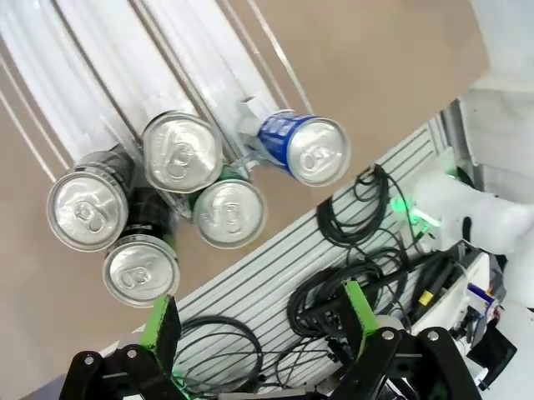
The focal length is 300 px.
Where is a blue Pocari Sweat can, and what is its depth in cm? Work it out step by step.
Location: (309, 146)
Endpoints: (287, 171), (324, 118)
Span in pixels = sqrt((324 - 287)^2 + (171 - 118)^2) = 65 px
Physical span: about 4.7 cm
Distance from the camera = focal length * physical span / span in pixels = 300 * 4.7 / 65 = 21.7 cm
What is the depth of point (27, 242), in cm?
27.9
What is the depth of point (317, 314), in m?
0.59
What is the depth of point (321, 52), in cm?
33.6
